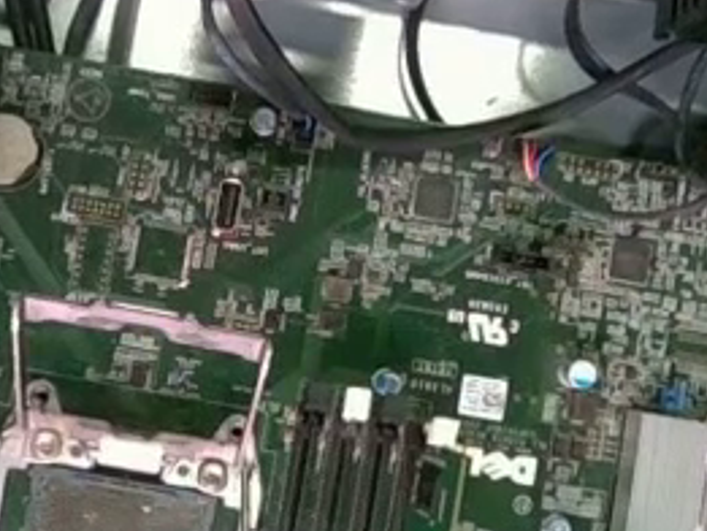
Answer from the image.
(1) distance from pixel (x=63, y=507) to pixel (x=247, y=470)? Answer in cm. Reply in plain English.
Solution: Somewhere around 5.2 centimetres.
(2) In this photo, does pixel (x=12, y=128) lie less than 46 centimetres from the point the shot was taken from? Answer yes or no.
Solution: yes
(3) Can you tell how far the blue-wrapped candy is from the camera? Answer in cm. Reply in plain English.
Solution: I don't see the blue-wrapped candy anywhere in the frame.
(4) Tell me the distance from the camera to the silver heatsink. Answer in cm. Reply in plain English.
Solution: About 30.8 centimetres from the camera.
